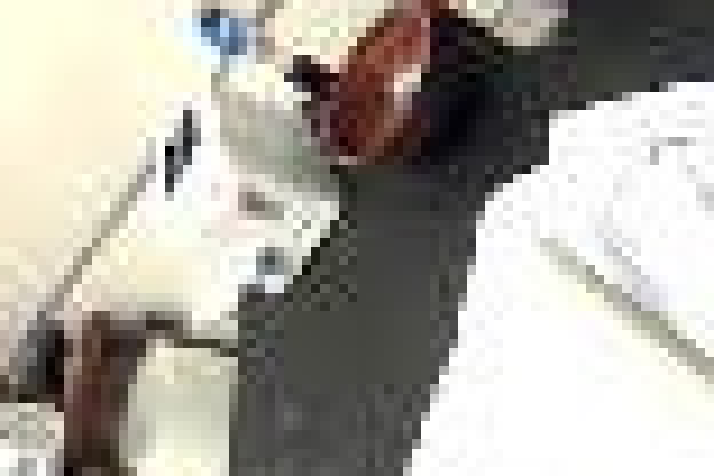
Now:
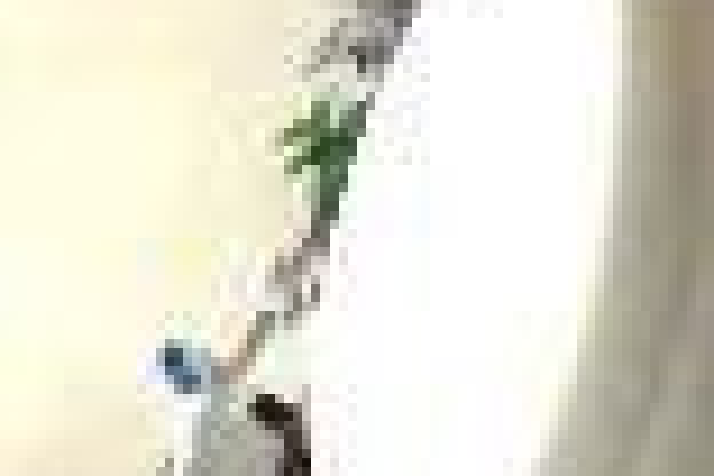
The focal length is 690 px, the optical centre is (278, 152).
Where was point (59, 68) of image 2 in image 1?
out of view
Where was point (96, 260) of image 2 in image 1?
out of view
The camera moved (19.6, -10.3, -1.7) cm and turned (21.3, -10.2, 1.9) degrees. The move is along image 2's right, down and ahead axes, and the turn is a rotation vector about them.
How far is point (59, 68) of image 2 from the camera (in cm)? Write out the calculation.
Match in image 1: out of view, so can't triangulate
Estimated depth ≈ 87.8 cm
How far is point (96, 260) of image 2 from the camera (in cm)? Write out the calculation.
Match in image 1: out of view, so can't triangulate
Estimated depth ≈ 102.7 cm
